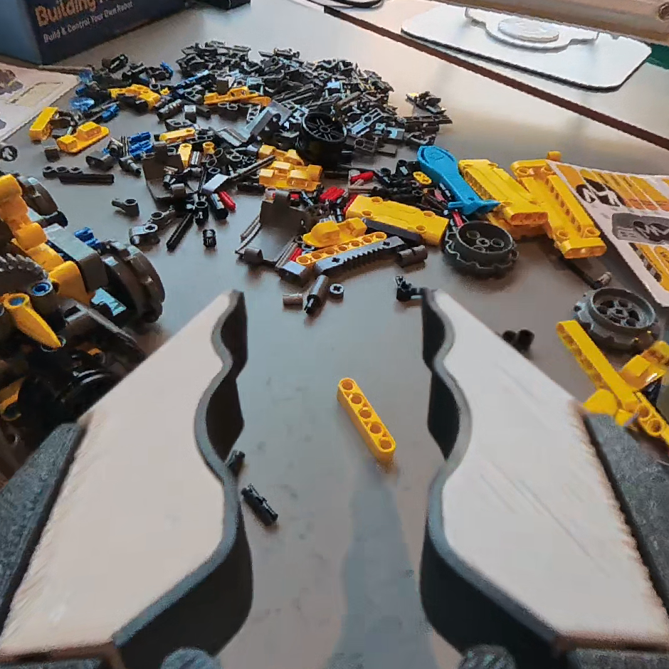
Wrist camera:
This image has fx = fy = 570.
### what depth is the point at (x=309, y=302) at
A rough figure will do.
0.28 m

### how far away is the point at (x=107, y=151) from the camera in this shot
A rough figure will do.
0.37 m

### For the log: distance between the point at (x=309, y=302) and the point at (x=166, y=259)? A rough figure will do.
0.08 m

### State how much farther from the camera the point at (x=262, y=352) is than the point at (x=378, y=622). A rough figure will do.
0.08 m

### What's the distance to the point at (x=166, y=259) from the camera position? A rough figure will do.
0.30 m

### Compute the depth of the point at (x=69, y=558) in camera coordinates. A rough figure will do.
0.07 m

